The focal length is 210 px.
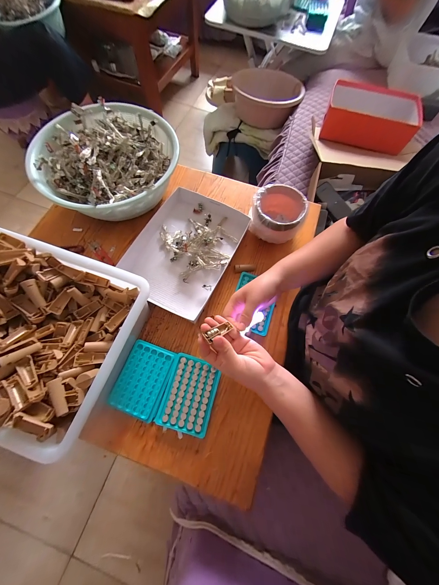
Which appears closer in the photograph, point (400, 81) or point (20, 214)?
point (400, 81)

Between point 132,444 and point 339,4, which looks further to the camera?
point 339,4

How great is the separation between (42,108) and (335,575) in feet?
7.067

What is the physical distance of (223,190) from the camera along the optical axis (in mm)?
592

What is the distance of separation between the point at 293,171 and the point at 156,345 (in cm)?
75.7

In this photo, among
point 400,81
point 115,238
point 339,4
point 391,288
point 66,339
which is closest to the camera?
point 391,288

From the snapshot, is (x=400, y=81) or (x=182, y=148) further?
(x=182, y=148)

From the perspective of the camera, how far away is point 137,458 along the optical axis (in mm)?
366

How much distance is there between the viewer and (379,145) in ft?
2.474

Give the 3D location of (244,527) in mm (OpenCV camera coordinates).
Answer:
(51, 483, 423)

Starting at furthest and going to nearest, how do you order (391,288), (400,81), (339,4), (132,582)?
(339,4) > (400,81) > (132,582) > (391,288)

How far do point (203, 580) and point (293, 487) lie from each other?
0.729 ft

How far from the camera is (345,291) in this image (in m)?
0.276

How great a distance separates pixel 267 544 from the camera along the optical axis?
41.2 cm

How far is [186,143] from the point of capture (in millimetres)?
1388

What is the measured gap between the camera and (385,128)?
71.4 centimetres

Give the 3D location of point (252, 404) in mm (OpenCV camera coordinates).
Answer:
(63, 216, 396)

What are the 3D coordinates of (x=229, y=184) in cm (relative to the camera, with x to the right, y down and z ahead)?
(3.1, -31.6, 60.0)

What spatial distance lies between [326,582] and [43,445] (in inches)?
22.35

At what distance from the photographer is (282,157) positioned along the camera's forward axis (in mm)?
798

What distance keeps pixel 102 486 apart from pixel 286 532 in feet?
2.486

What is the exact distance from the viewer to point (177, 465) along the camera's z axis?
14.32 inches

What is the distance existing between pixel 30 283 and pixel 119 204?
0.219 meters
